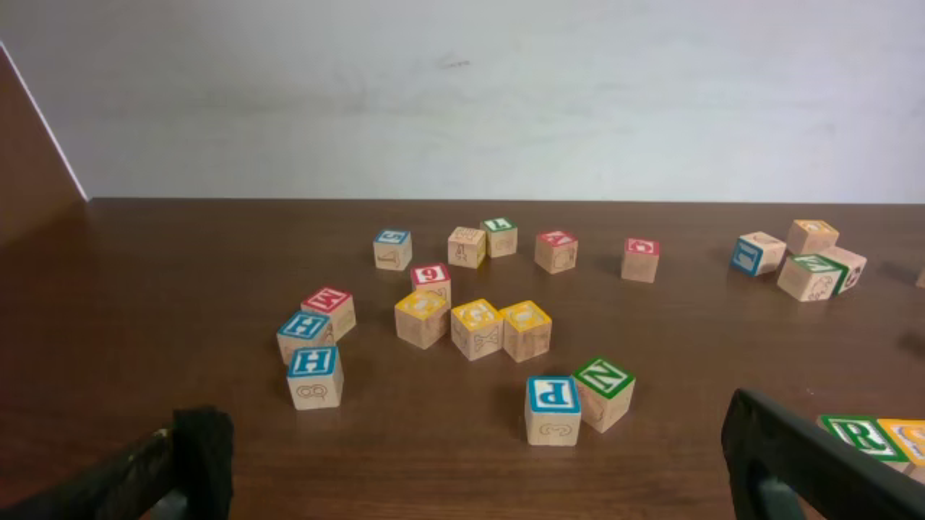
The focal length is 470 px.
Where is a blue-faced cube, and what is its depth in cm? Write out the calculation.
Position in the image: (315, 370)
Edge pixels: (313, 348), (318, 407)
Apparent span = √((318 - 313)² + (407 - 348)²) = 59 px
Actual span ≈ 4.0 cm
Depth = focal length × actual span / apparent span = 470 × 4.0 / 59 = 31.9 cm
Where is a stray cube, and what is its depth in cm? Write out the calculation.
Position in the image: (554, 403)
Edge pixels: (553, 377), (553, 445)
Apparent span = 445 - 377 = 68 px
Actual span ≈ 4.1 cm
Depth = focal length × actual span / apparent span = 470 × 4.1 / 68 = 28.3 cm
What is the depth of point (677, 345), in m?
0.371
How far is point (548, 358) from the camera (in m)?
0.359
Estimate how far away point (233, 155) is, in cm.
61.3
